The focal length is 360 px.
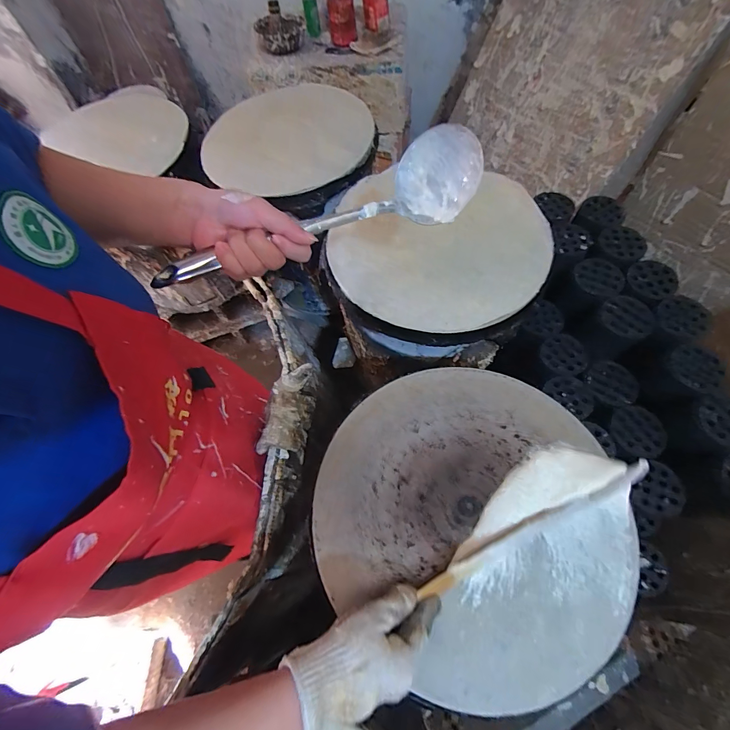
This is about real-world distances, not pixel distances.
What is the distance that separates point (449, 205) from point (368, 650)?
1.423ft

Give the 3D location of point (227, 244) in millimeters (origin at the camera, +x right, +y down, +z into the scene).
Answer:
(-126, -110, 329)

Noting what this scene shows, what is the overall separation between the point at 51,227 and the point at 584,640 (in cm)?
60.4

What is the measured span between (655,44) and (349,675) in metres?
1.342

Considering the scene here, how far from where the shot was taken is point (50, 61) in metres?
1.434

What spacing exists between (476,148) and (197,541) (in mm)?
602

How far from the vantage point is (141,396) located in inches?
10.66

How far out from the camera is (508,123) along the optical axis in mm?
1142

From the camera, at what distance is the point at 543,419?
0.488 meters

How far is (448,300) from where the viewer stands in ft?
1.914

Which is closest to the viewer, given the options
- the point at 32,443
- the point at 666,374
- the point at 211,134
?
the point at 32,443

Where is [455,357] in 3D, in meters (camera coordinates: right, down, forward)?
(0.165, -0.013, 0.652)

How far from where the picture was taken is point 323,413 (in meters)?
0.829

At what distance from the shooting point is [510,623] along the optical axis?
396 mm

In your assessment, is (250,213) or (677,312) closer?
(250,213)

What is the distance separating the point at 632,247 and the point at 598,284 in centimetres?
13.7

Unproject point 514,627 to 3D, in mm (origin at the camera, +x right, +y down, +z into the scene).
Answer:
(163, 287, 394)

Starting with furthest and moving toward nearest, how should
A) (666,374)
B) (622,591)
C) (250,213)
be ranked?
(666,374), (622,591), (250,213)

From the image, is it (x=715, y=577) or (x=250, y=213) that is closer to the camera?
(x=250, y=213)

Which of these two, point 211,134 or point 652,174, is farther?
point 652,174

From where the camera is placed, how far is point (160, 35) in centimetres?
145.9

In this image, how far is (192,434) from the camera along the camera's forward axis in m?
0.422

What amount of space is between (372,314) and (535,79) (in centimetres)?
100.6
